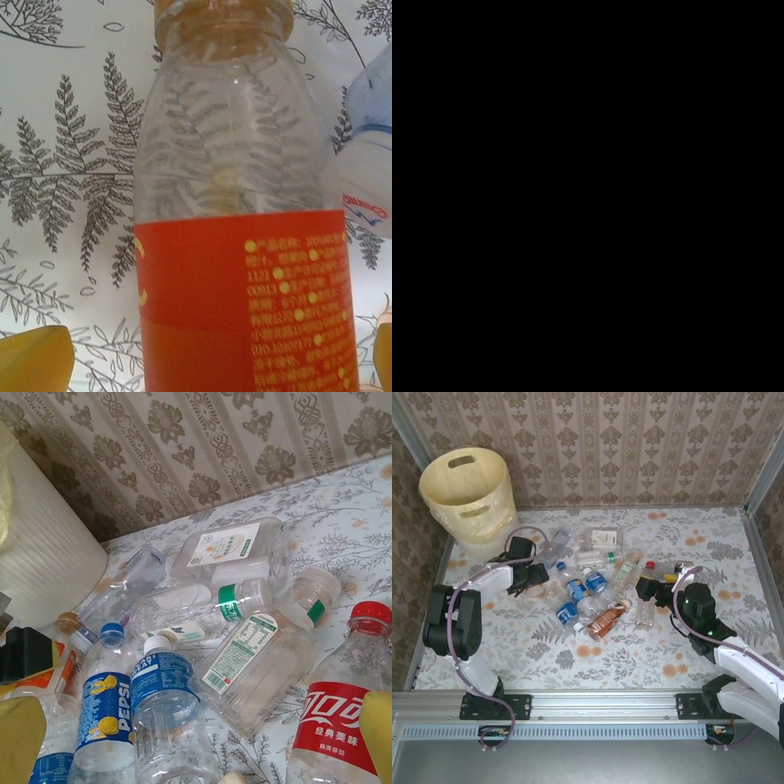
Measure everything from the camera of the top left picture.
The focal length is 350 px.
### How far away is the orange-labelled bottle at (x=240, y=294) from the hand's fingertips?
30 mm

